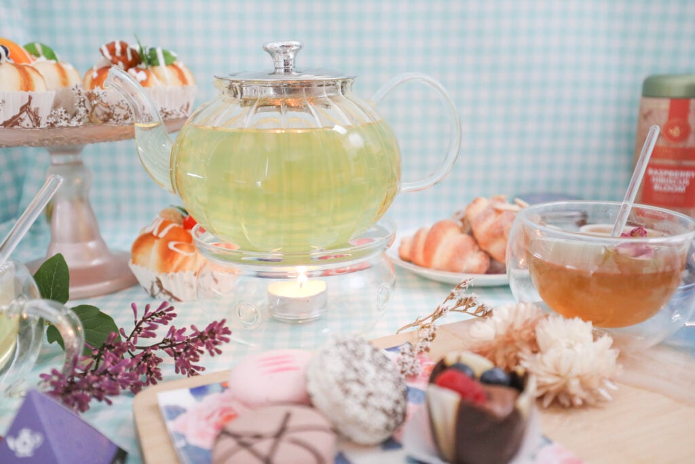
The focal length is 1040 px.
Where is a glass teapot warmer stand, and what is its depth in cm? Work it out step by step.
Location: (297, 289)
Endpoints: (199, 295), (393, 283)
Size in the image = √((393 - 199)² + (295 - 283)²) = 194 px
Actual size ≈ 12.2 cm
Distance = focal length × actual size / size in the image = 1040 × 12.2 / 194 = 65.4 cm
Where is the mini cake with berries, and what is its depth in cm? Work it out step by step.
Location: (146, 74)
Endpoints: (83, 82), (194, 82)
Size in the image = 194 - 83 = 111 px
Actual size ≈ 8.3 cm
Distance = focal length × actual size / size in the image = 1040 × 8.3 / 111 = 77.8 cm
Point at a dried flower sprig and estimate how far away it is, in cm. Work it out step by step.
Location: (136, 359)
Endpoints: (49, 393), (225, 321)
Size in the image = √((225 - 49)² + (393 - 321)²) = 190 px
Actual size ≈ 10.6 cm
Distance = focal length × actual size / size in the image = 1040 × 10.6 / 190 = 58.0 cm
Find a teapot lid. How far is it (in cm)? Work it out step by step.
Location: (284, 66)
Endpoints: (219, 77), (353, 77)
Size in the image = 353 - 219 = 134 px
Actual size ≈ 7.9 cm
Distance = focal length × actual size / size in the image = 1040 × 7.9 / 134 = 61.3 cm
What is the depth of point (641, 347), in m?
0.610
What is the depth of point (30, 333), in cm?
57.3
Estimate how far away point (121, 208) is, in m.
0.957
